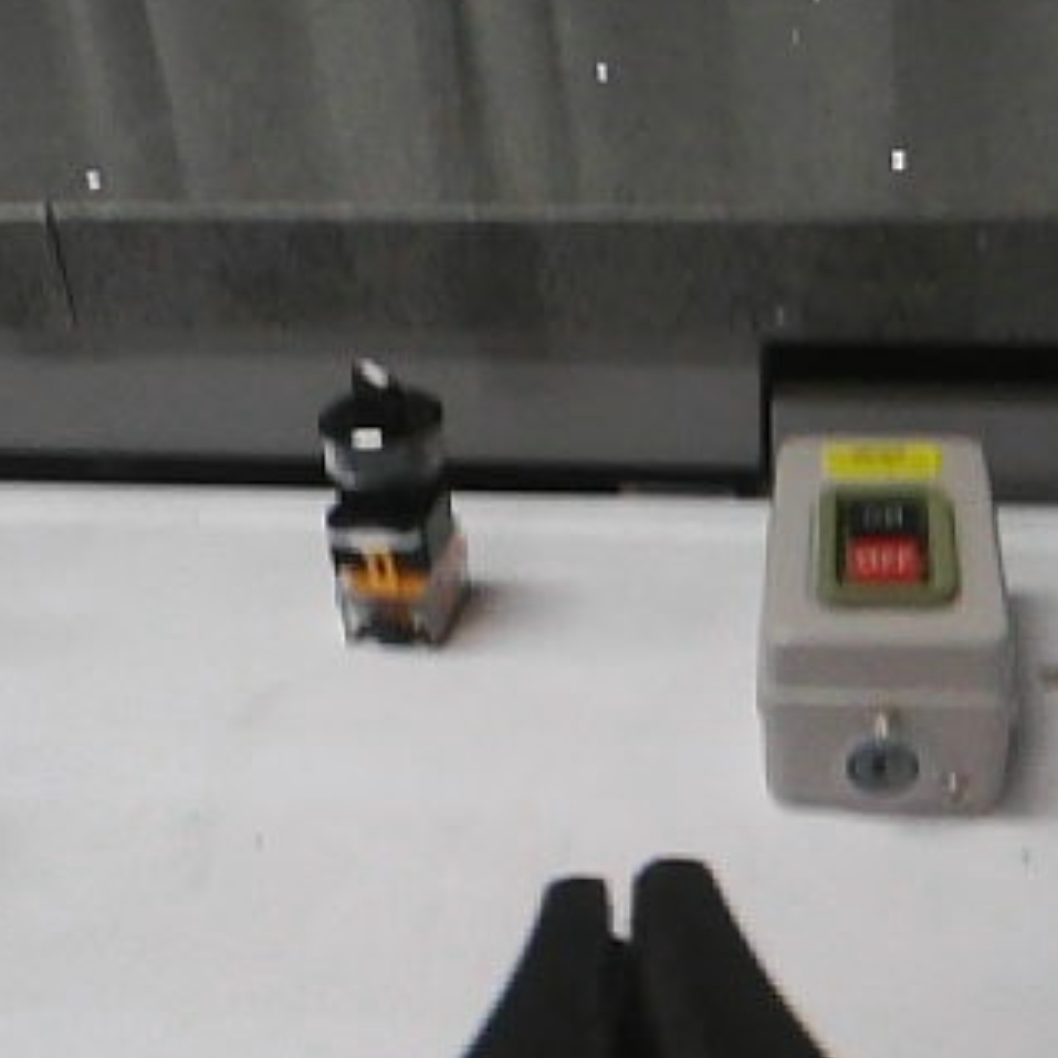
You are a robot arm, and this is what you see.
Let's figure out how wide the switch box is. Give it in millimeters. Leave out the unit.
56
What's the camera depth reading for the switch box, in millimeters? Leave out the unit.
367
